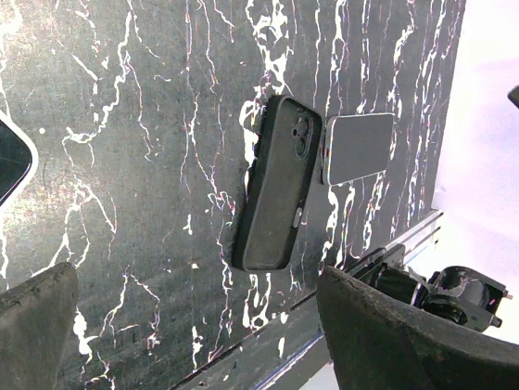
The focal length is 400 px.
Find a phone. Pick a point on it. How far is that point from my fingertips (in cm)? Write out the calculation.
Where the fingertips would meet: at (195, 269), depth ≈ 14.9 cm
Phone: at (292, 124), depth ≈ 35.1 cm
Forward = object depth - fingertip depth = 35.1 - 14.9 = 20.2 cm
Right of the fingertips ≈ 8.2 cm
Down from the fingertips ≈ -10.2 cm
Straight-line distance = √(forward² + right² + down²) = √(20.2² + 8.2² + (-10.2)²) = 24.1 cm
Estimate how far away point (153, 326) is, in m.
0.290
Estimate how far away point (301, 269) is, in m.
0.427
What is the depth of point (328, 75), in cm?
38.1
